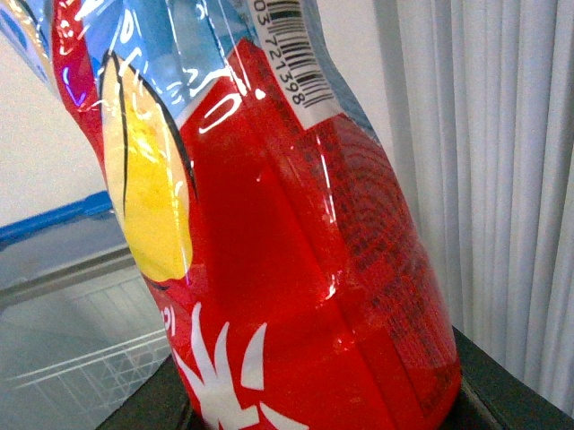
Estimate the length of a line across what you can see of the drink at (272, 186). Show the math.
Physical size ~ 5.3 cm
Edges: (133, 257), (376, 135)
Apparent size = sqrt((376 - 133)**2 + (257 - 135)**2) = 272 px
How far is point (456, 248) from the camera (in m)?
0.62
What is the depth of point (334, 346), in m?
0.06
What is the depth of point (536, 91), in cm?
33.7
